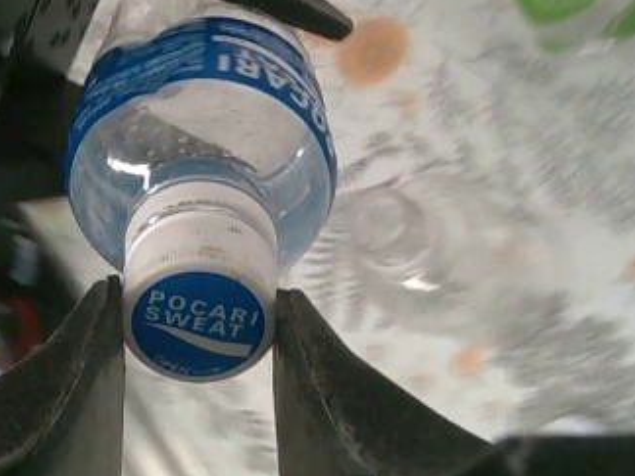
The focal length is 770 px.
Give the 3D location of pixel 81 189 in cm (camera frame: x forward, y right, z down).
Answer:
(17.2, -5.4, -1.1)

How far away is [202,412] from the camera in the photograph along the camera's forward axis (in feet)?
1.57

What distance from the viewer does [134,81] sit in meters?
0.17

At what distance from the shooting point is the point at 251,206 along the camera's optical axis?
0.15 metres

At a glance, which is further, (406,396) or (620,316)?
(620,316)

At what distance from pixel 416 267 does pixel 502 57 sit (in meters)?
0.13

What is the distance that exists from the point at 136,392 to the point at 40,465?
461 mm

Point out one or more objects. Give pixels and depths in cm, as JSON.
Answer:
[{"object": "round blue plastic screw cap", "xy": [196, 328], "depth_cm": 13.2}]

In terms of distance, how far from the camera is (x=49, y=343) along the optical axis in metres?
0.10

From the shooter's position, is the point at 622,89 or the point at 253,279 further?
the point at 622,89

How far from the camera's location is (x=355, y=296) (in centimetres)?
45.3

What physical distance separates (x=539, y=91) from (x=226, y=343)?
0.34m

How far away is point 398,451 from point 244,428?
0.41 m

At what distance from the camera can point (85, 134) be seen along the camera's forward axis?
6.56 inches

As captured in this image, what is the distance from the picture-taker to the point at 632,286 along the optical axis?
15.45 inches

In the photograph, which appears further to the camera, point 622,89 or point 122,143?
point 622,89

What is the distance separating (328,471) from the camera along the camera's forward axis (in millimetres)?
71

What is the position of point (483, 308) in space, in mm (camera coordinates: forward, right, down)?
(421, 85, 36)
